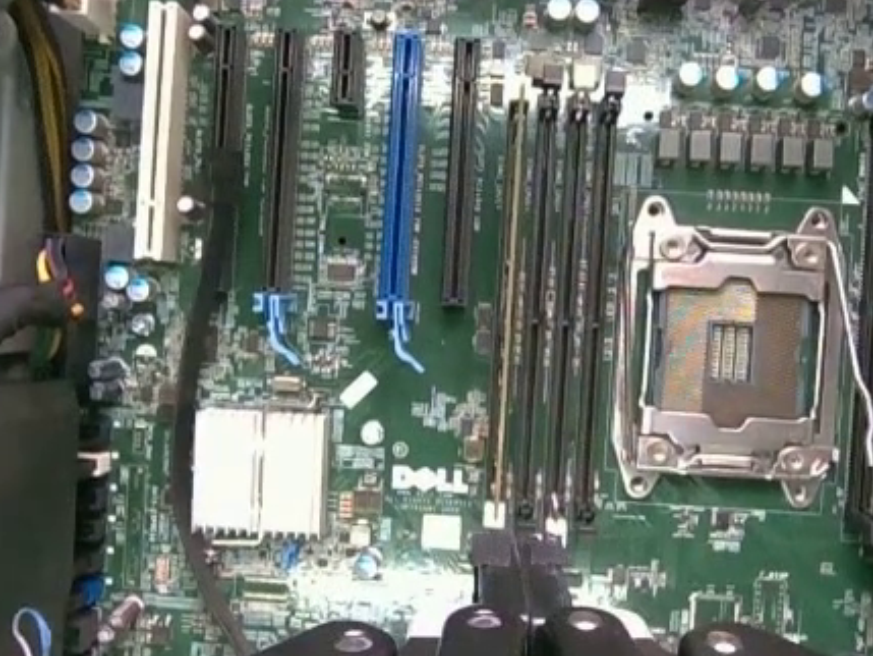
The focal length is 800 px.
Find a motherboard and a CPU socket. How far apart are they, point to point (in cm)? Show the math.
Motherboard: pixel (589, 192), depth ≈ 27.7 cm
CPU socket: pixel (729, 312), depth ≈ 27.4 cm
Offset in the image plane ≈ 6.3 cm
Depth offset = 27.7 − 27.4 = 0.3 cm
Distance = √(offset in the image plane² + depth offset²) = √(6.3² + 0.3²) = 6.3 cm
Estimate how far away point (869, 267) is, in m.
0.273
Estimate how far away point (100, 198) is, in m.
0.278
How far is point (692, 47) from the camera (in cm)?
27.7
